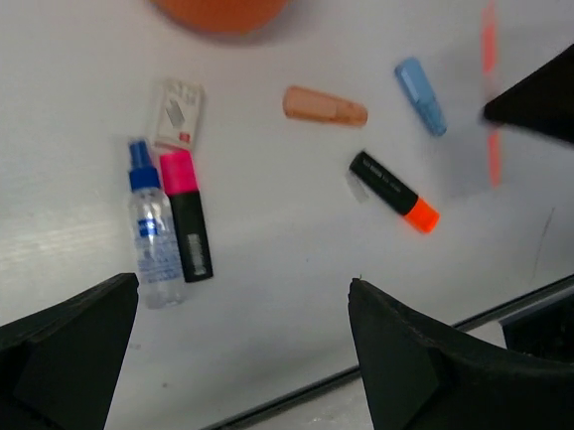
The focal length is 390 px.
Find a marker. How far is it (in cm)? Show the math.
Pixel: (365, 168)
Edges: (386, 202), (403, 183)
Apparent span = √((403 − 386)² + (202 − 183)²) = 25 px
Physical span ≈ 2.4 cm
Distance = focal length × physical span / apparent span = 390 × 2.4 / 25 = 37.4 cm
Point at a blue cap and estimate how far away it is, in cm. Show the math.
Pixel: (144, 176)
Edges: (138, 141), (145, 187)
Apparent span = √((145 − 138)² + (187 − 141)²) = 47 px
Physical span ≈ 3.6 cm
Distance = focal length × physical span / apparent span = 390 × 3.6 / 47 = 29.9 cm
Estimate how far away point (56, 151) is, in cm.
29.2
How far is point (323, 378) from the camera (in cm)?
35.8
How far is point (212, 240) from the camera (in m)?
0.328
